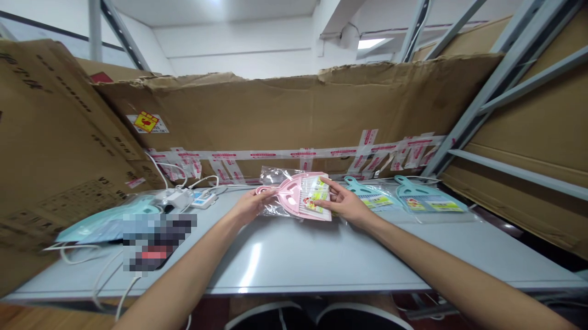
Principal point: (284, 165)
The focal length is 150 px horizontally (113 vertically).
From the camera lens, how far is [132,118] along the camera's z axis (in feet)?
1.410

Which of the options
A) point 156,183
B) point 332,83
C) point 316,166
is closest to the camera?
point 332,83

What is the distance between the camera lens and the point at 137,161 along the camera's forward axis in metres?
0.527

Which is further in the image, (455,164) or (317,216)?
(455,164)

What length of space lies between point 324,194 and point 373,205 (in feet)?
0.636

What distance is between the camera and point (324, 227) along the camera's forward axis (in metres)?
0.403

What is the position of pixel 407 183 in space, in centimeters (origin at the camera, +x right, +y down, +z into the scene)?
(44.6, 8.7, 53.1)

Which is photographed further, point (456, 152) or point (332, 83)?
point (456, 152)

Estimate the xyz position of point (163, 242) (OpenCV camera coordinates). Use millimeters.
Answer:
(-319, 267, 383)

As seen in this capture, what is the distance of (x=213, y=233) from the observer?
31.6 cm

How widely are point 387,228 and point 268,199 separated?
11.53 inches

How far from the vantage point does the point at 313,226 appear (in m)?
0.407

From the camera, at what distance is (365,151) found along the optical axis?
0.485 metres

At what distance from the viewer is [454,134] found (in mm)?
447

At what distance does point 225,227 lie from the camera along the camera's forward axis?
1.074 ft

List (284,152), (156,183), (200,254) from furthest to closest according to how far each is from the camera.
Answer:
(156,183) → (284,152) → (200,254)

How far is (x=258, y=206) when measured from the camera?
399 millimetres

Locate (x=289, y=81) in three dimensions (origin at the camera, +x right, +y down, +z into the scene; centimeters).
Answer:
(1.0, -26.4, 34.5)

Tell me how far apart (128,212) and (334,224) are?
0.610m

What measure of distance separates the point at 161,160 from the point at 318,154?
0.566 m

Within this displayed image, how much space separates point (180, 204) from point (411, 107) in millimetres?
793

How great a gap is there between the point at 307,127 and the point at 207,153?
353 mm
